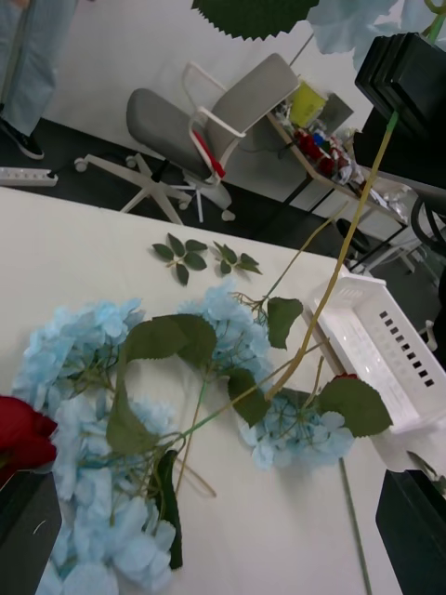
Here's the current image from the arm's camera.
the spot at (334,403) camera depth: 0.51m
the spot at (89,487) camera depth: 0.30m
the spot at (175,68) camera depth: 1.94m
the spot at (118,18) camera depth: 1.66m
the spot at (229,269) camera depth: 0.74m
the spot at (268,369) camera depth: 0.53m
